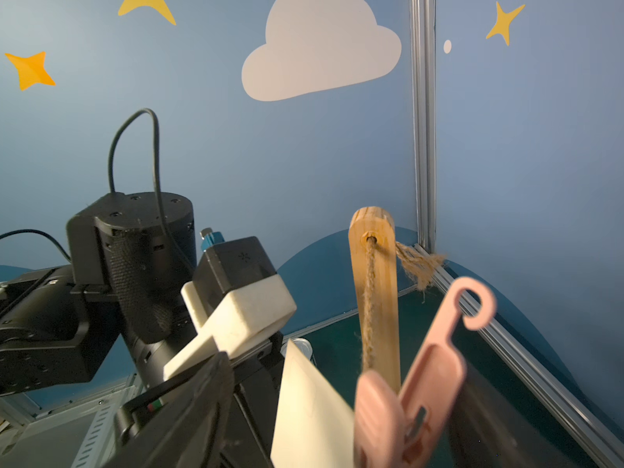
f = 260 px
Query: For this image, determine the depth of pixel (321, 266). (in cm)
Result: 63.2 cm
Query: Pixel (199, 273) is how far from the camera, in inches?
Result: 5.5 in
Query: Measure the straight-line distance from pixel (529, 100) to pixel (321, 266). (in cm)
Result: 47.2 cm
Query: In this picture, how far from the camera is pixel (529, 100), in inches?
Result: 12.9 in
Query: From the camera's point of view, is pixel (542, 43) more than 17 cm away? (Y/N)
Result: Y
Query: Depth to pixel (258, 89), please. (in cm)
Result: 45.2 cm
